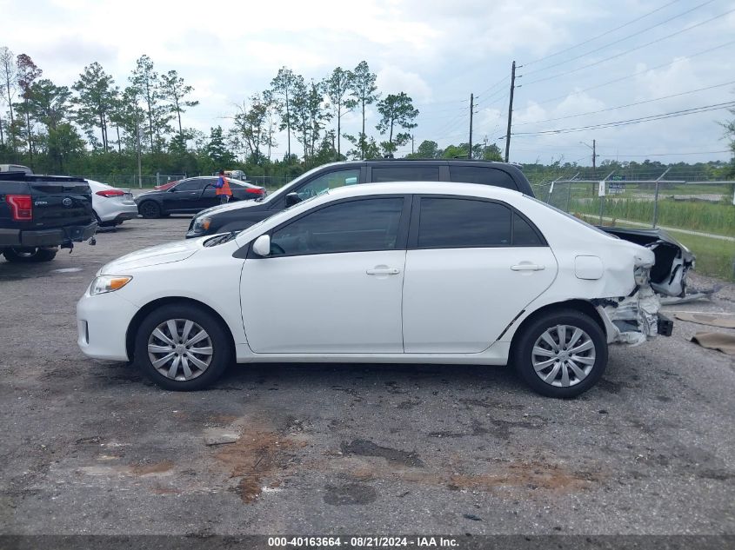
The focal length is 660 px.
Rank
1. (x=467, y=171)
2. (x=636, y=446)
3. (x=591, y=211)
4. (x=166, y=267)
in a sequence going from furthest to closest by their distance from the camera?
(x=591, y=211) → (x=467, y=171) → (x=166, y=267) → (x=636, y=446)

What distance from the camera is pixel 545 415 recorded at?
16.0ft

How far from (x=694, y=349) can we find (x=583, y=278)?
2.46 metres

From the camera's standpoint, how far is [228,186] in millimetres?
21625

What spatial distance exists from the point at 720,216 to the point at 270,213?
27.7ft

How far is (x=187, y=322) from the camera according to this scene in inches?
204

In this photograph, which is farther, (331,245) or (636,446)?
(331,245)

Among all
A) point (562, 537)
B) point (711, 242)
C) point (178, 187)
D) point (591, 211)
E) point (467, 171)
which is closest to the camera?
point (562, 537)

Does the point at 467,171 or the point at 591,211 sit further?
the point at 591,211

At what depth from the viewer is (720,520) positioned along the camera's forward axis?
11.3 ft

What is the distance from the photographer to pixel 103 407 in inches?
197

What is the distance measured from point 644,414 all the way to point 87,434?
3.98 m

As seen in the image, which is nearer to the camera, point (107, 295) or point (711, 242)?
point (107, 295)

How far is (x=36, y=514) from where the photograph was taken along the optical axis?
137 inches

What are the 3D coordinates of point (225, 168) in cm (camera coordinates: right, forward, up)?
(-1281, 5981, 966)

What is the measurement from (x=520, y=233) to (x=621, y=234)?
2.03 m

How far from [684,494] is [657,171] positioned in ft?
98.6

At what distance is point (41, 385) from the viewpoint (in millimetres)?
5457

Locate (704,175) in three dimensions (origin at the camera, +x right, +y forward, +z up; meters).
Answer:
(10.96, 21.56, 3.23)

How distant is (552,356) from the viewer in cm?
514

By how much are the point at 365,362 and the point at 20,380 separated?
2922 millimetres

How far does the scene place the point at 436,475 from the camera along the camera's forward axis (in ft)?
12.9

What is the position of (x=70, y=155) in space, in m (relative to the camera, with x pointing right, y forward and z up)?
(-27.09, 60.47, 10.96)
